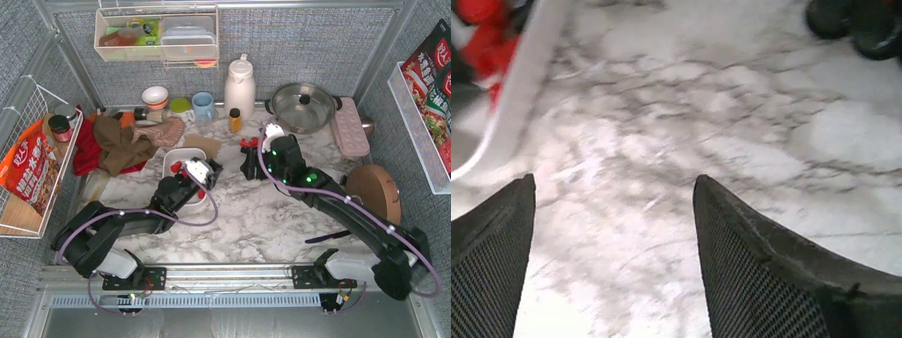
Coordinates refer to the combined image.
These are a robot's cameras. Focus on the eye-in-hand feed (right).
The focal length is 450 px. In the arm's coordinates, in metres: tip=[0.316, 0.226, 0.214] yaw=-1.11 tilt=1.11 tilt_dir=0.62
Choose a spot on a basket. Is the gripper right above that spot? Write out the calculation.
Basket: pixel (487, 1)
Spot straight below the gripper: (693, 214)
Error right in the image ≈ -0.153 m
Error up in the image ≈ 0.169 m
Image right, in the arm's axes = (cos(yaw), sin(yaw)) = (cos(-1.11), sin(-1.11)) = (0.445, -0.896)
Image up, in the arm's axes = (-sin(yaw), cos(yaw)) = (0.896, 0.445)
Move = error right · image right + error up · image up = -0.153 · (0.445, -0.896) + 0.169 · (0.896, 0.445) = (0.083, 0.212) m
Target = tip + move = (0.316, 0.226) + (0.083, 0.212) = (0.399, 0.438) m
Length of the move = √(0.083² + 0.212²) = 0.228 m
Lined up (within 0.02 m)? 0.228 ≥ 0.02, so no
